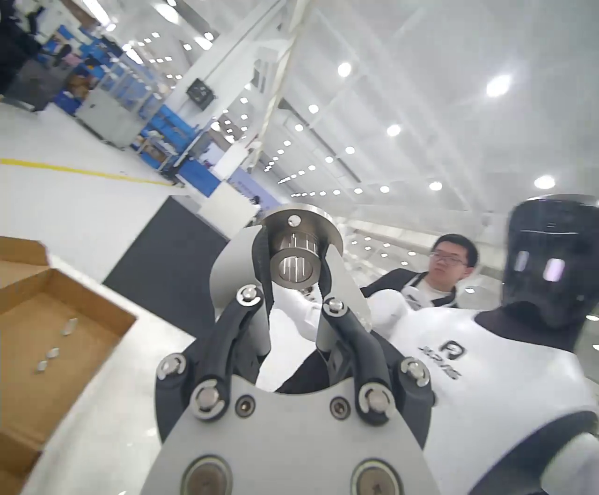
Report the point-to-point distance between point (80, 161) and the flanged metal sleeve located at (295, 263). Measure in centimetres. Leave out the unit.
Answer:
432
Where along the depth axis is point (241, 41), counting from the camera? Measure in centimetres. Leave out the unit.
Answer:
587
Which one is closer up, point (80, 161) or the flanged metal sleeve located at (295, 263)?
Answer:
flanged metal sleeve located at (295, 263)
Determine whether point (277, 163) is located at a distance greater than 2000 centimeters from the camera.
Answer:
Nope
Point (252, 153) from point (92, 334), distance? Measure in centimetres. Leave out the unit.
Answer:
946
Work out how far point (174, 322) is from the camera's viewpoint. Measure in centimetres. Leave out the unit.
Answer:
128
